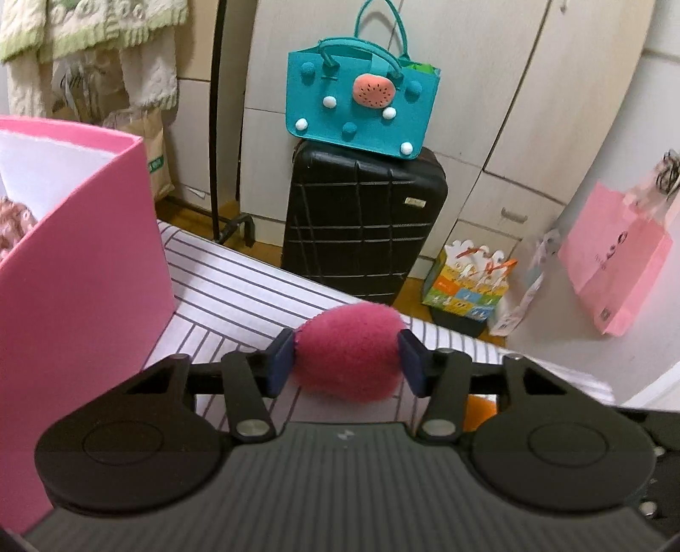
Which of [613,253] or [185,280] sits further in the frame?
[613,253]

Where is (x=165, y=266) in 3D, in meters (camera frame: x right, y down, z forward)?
(-0.089, 0.001, 0.142)

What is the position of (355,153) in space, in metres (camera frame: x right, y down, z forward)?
(0.026, -0.228, 0.629)

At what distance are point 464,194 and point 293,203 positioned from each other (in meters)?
0.50

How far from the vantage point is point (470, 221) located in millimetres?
924

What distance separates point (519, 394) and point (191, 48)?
1086 millimetres

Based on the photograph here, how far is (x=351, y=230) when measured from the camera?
721 millimetres

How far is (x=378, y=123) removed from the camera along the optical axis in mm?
582

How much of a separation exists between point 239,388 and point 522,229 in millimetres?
1045

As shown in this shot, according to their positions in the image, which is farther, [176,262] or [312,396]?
[176,262]

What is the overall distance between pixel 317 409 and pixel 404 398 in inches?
1.90

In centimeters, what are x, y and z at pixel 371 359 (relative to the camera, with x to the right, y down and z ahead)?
(1.3, 4.1, 13.2)

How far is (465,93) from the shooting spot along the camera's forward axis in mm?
661

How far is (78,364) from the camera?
3.31 inches

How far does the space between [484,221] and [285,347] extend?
3.070ft

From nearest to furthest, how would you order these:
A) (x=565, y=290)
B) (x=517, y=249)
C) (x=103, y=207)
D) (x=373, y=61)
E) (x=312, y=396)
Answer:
(x=103, y=207) → (x=312, y=396) → (x=373, y=61) → (x=565, y=290) → (x=517, y=249)

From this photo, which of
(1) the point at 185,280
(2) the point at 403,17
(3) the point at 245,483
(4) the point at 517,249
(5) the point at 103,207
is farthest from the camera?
(4) the point at 517,249

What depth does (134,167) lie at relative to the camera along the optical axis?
0.10m

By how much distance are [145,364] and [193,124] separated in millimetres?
1022

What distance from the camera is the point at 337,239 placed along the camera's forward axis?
29.23 inches

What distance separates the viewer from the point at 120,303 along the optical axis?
0.360ft

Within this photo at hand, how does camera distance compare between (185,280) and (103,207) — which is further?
(185,280)

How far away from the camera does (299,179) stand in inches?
25.55
